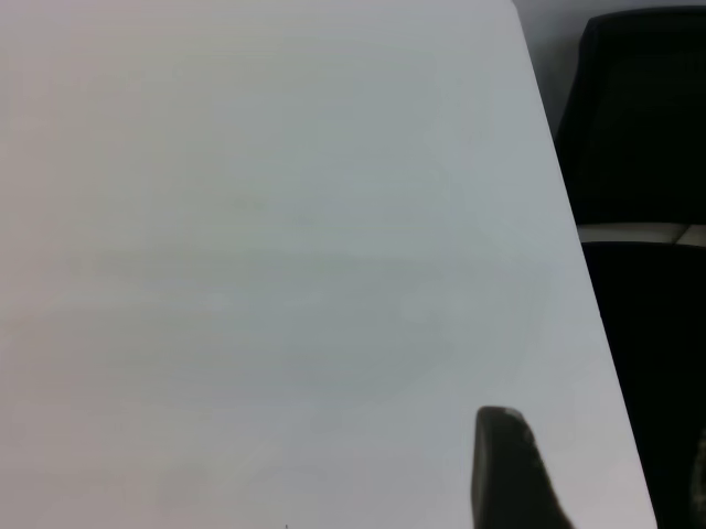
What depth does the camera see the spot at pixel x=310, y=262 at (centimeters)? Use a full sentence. Seen from the camera, the spot at pixel x=310, y=262 lies at a depth of 54.3 cm.
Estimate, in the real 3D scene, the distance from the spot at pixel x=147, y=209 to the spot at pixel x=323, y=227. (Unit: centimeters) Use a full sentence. Taking depth into account, the spot at pixel x=147, y=209 and the spot at pixel x=323, y=227 are 14.6 cm apart.
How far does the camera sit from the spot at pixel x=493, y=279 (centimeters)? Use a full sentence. The spot at pixel x=493, y=279 has a depth from the camera of 55.0 cm.
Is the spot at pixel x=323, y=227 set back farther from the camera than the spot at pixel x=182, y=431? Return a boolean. true
